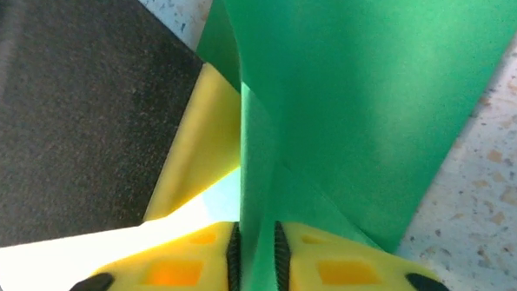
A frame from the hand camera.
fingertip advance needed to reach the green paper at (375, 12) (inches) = 1
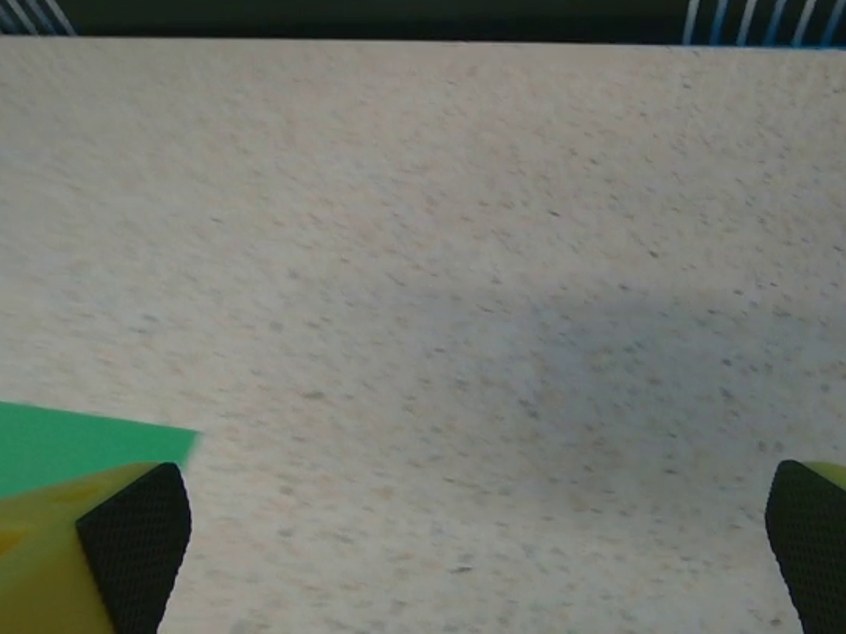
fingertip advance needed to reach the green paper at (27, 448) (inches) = 6
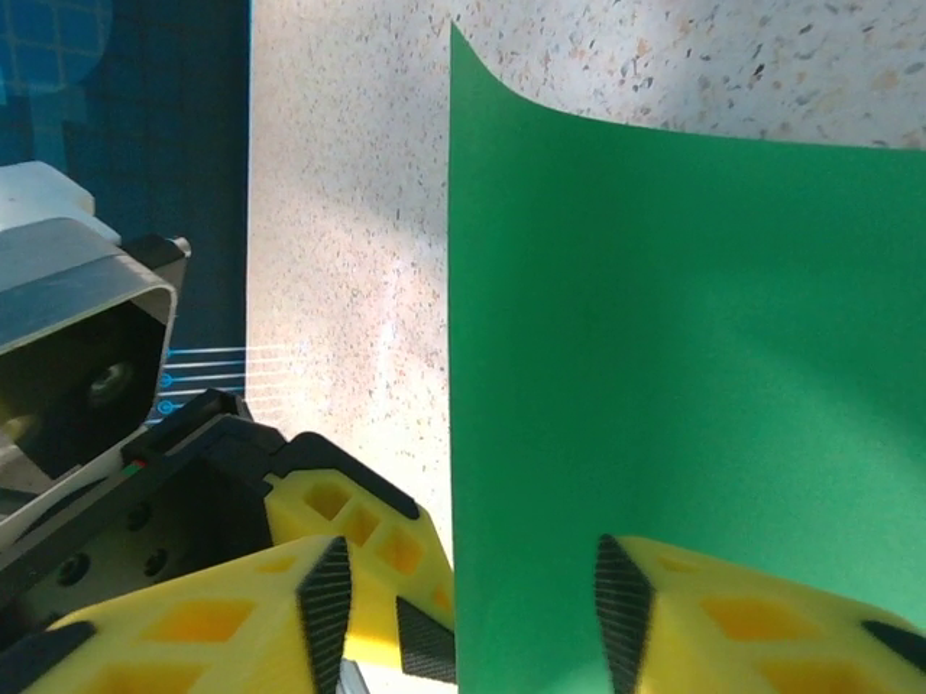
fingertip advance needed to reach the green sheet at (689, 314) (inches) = 2
